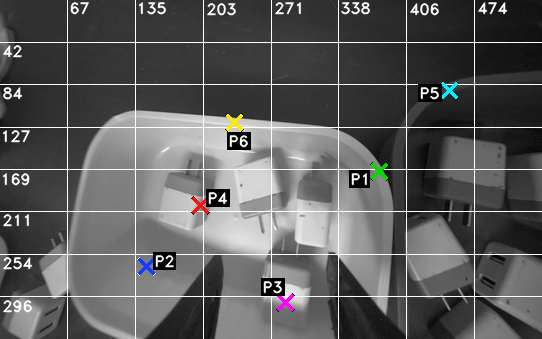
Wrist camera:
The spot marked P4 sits 18cm from the camera.
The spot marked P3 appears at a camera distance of 16cm.
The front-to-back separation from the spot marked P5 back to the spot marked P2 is 9cm.
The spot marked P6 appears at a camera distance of 14cm.
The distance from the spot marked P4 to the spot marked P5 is 21cm.
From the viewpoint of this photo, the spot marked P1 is 12cm away.
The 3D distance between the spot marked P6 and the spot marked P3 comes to 14cm.
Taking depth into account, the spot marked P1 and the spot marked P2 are 24cm apart.
